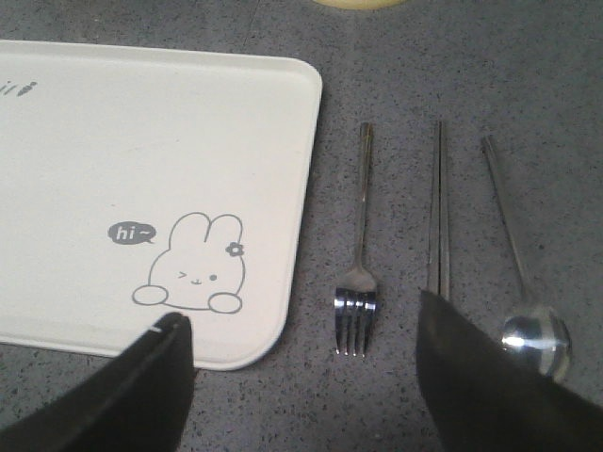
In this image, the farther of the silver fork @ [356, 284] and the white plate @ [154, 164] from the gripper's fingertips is the white plate.
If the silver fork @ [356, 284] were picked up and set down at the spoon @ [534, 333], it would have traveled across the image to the right.
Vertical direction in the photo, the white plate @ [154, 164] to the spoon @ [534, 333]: down.
